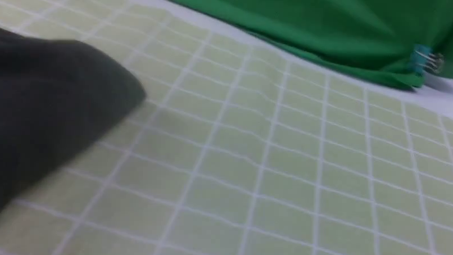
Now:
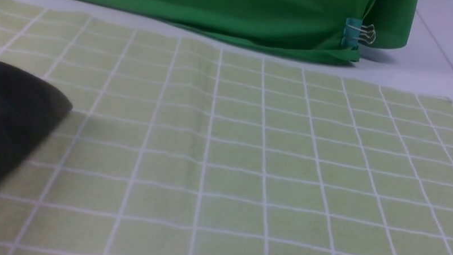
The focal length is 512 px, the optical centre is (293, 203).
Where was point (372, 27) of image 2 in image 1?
[440, 56]
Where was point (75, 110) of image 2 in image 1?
[148, 100]
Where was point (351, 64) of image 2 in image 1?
[413, 90]
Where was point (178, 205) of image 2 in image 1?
[234, 204]
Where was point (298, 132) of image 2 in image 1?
[355, 149]
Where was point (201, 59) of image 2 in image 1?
[268, 67]
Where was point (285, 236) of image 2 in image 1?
[333, 248]
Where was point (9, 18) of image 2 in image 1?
[95, 7]
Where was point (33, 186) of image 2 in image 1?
[103, 166]
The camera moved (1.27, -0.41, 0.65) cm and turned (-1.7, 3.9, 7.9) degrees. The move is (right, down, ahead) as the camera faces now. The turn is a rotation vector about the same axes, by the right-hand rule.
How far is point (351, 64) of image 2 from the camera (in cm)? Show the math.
In image 1: (413, 90)
Lens distortion: small
Corrected for the turn = (413, 90) rotated by (1.7, -3.9, -7.9) degrees = (360, 63)
Disparity in x = 360 - 351 = 9 px, too small to triangulate
Depth ≈ 68.0 cm
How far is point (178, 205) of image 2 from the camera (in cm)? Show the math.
In image 1: (234, 204)
Lens distortion: small
Corrected for the turn = (234, 204) rotated by (1.7, -3.9, -7.9) degrees = (198, 199)
Disparity in x = 198 - 178 = 20 px
Pixels from centre = 198 - 293 = -95 px
Depth = (focal length × move right - pixels from centre × move ahead) / disparity = (512 × 1.27 - (-95) × 0.65) / 20 = (650.24 - (-61.75)) / 20 = 711.99 / 20 = 35.6 cm
